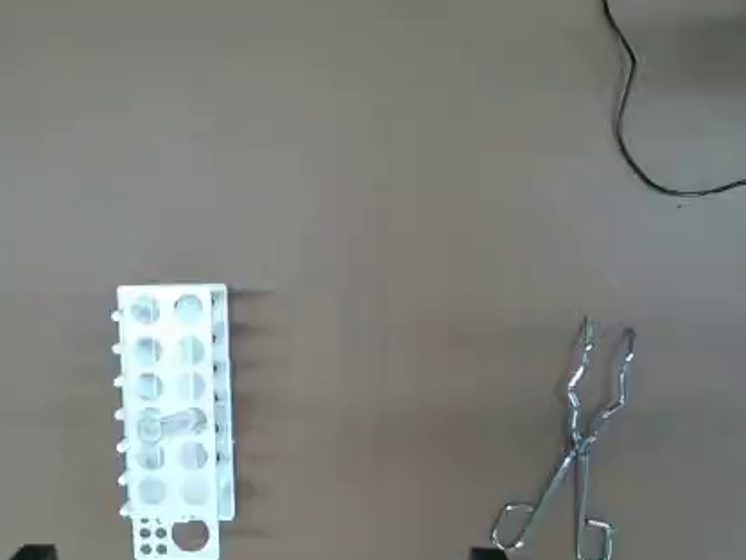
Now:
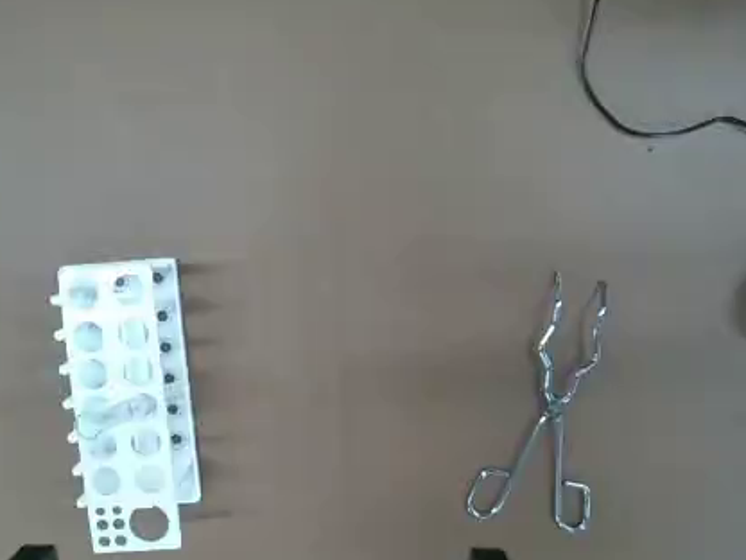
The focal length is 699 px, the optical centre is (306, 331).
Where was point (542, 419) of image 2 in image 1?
[568, 457]
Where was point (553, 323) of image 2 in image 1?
[582, 365]
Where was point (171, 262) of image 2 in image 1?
[222, 288]
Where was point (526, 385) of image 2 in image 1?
[553, 424]
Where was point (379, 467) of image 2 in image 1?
[408, 496]
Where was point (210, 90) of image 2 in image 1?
[270, 131]
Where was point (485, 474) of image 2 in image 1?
[509, 509]
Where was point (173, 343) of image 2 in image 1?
[219, 365]
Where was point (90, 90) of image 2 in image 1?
[159, 125]
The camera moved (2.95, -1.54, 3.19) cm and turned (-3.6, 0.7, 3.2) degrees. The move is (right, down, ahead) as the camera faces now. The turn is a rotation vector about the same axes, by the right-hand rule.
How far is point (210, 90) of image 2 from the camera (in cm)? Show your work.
In image 1: (270, 131)
Lens distortion: small
Corrected for the turn = (270, 131) rotated by (3.6, -0.7, -3.2) degrees = (248, 85)
Parallax in x = 248 − 210 = 38 px
Pixels from centre = 248 − 306 = -58 px
Depth = (focal length × move right − pixels from centre × move ahead) ÷ parallax = (699 × 2.95 − (-58) × 3.19) ÷ 38 = (2062.05 − (-185.02)) ÷ 38 = 2247.07 ÷ 38 = 59.1 cm
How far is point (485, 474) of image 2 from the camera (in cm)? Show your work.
In image 1: (509, 509)
Lens distortion: small
Corrected for the turn = (509, 509) rotated by (3.6, -0.7, -3.2) degrees = (505, 451)
Parallax in y = 451 − 474 = -23 px
Pixels from centre = 451 − 331 = 120 px
Depth = (focal length × move down − pixels from centre × move ahead) ÷ parallax = (699 × (-1.54) − 120 × 3.19) ÷ (-23) = (-1076.46 − 382.8) ÷ (-23) = -1459.26 ÷ (-23) = 63.4 cm
